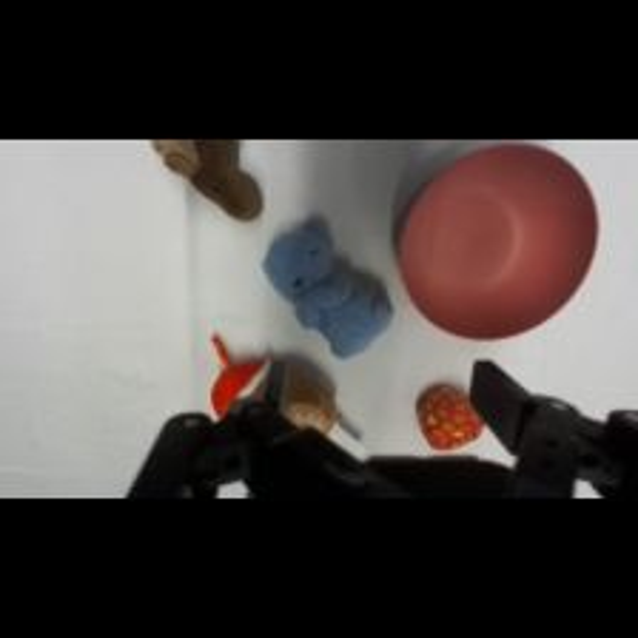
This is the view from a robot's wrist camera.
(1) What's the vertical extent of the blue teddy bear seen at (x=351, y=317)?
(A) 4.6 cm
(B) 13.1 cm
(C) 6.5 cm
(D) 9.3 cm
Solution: C
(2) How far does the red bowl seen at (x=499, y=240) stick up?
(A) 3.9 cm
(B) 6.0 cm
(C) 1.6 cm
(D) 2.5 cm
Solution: B
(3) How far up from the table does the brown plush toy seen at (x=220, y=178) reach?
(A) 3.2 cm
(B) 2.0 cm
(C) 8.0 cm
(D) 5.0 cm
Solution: D
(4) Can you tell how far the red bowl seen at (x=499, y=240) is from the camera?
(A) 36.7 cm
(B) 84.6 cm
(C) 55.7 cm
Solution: A
